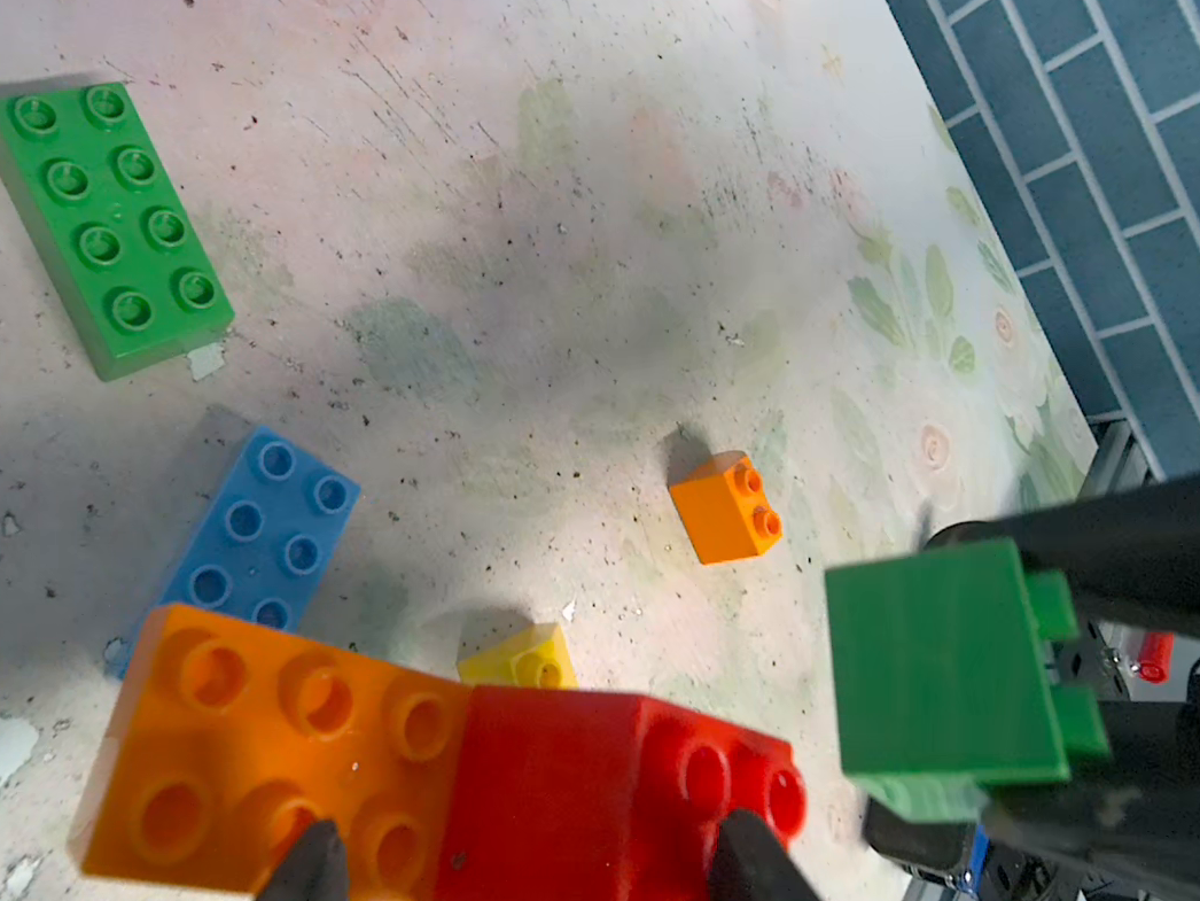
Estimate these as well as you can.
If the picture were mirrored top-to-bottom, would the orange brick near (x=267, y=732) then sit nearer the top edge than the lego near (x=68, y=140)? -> yes
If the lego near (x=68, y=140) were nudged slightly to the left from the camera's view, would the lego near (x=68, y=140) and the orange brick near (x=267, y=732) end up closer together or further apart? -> further apart
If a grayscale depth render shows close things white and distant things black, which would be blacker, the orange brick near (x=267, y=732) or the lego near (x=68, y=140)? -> the lego
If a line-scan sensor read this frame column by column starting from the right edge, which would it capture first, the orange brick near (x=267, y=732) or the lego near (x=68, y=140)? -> the orange brick
